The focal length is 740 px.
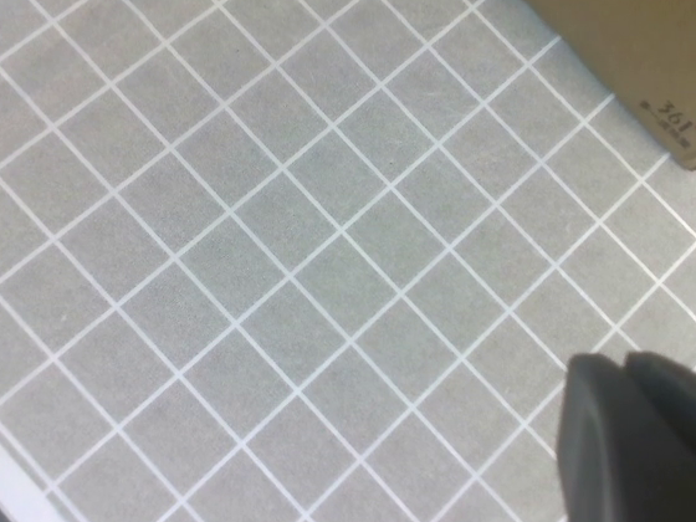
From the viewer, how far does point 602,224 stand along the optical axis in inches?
17.35

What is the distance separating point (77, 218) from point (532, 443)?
269 mm

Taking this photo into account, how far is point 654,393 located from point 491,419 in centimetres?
31.6

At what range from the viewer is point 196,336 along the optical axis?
38.8cm

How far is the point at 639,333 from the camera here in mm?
429

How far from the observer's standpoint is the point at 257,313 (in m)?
0.396

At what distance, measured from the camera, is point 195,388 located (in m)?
0.382

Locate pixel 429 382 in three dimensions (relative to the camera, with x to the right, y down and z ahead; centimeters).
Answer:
(4.4, 6.5, 40.2)

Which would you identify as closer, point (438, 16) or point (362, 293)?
point (362, 293)

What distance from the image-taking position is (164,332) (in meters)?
0.386

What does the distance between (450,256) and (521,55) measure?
13.5 centimetres

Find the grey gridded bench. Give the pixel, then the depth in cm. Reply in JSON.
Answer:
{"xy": [255, 274], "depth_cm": 40.1}

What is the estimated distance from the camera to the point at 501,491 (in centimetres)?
39.5

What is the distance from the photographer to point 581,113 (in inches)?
17.92

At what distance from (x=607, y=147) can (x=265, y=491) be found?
279 mm

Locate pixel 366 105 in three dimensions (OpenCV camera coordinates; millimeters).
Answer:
(10, -90, 434)

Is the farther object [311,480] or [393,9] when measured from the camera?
[393,9]

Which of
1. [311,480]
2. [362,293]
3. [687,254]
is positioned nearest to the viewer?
[311,480]
